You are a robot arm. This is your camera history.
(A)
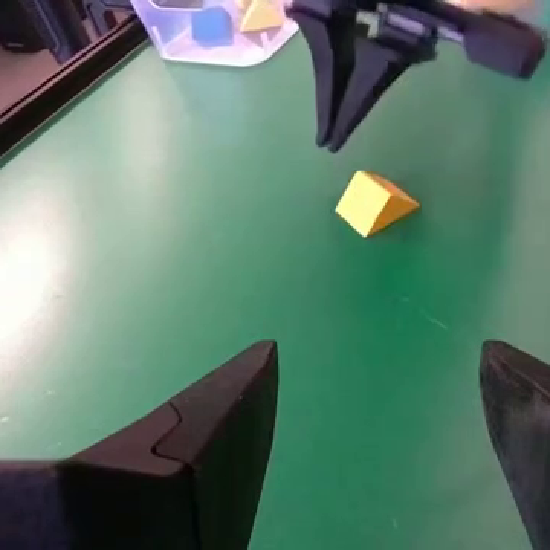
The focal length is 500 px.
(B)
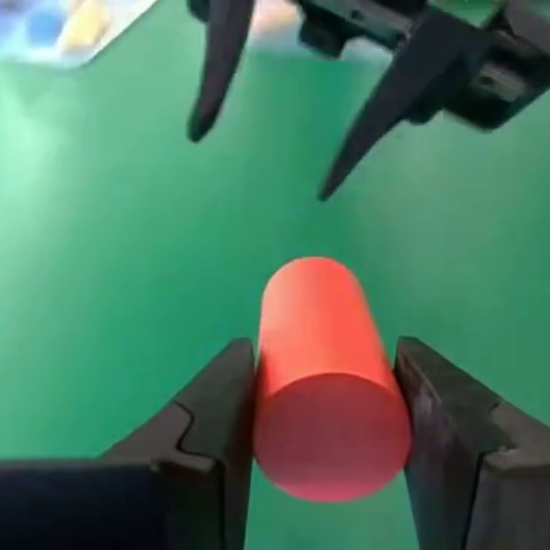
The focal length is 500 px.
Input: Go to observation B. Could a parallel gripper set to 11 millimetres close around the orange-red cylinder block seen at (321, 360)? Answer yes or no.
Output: no
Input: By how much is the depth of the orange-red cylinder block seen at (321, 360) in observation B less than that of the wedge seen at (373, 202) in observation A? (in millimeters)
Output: 181
